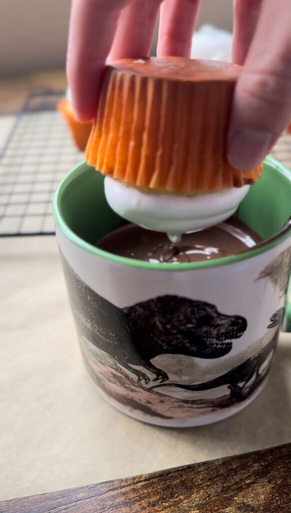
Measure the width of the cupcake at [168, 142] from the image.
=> The physical width of the cupcake at [168, 142] comes out to 6.7 centimeters.
